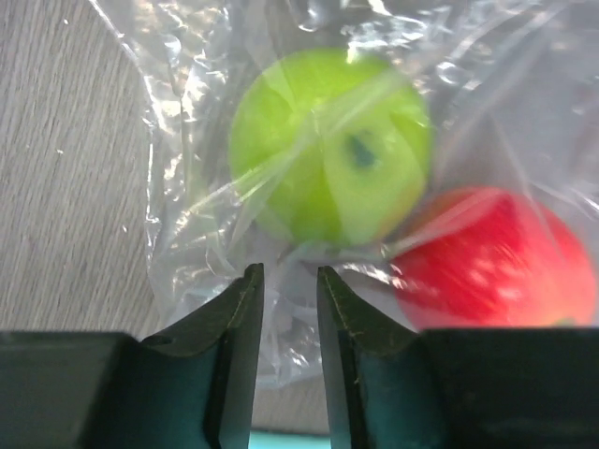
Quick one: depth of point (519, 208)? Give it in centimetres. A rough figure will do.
Close to 14 cm.
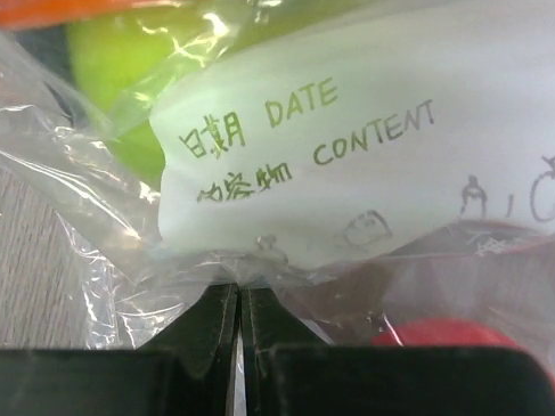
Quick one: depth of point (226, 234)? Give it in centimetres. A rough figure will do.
Close to 9 cm.
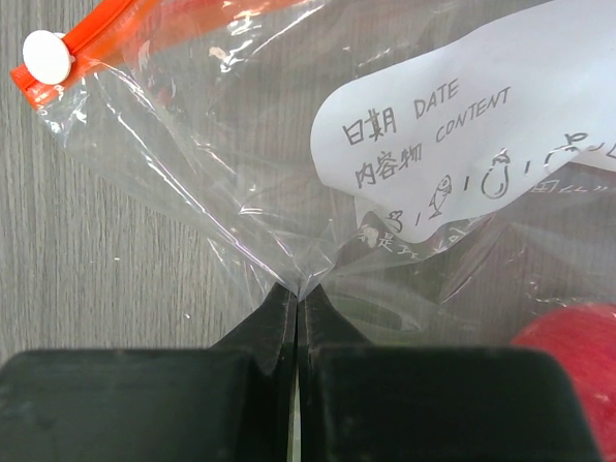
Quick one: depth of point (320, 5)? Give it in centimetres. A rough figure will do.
Close to 17 cm.
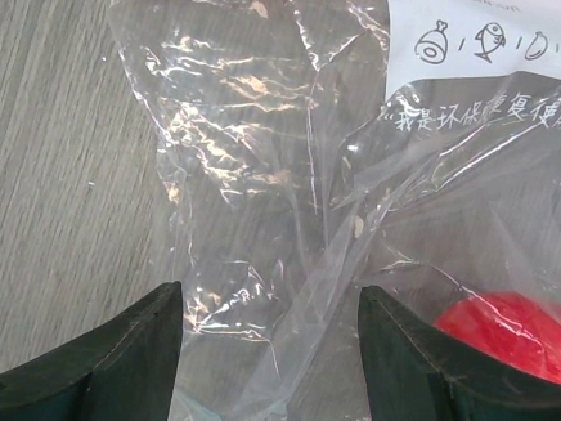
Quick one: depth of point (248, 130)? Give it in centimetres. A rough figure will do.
Close to 23 cm.
